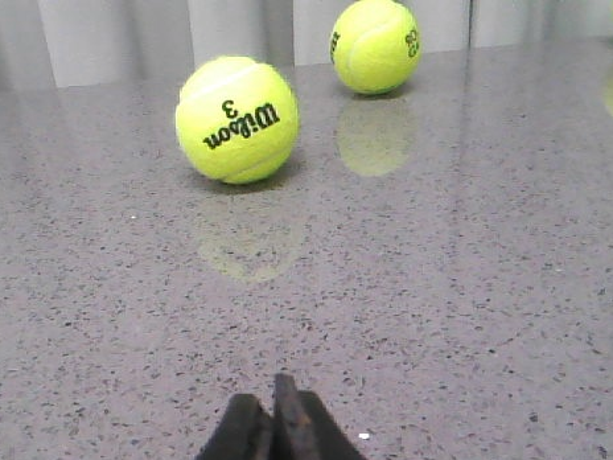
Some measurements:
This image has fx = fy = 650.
> What's the grasp width for the Wilson ball? Reply in plain English.
My estimate is 2.6 inches.
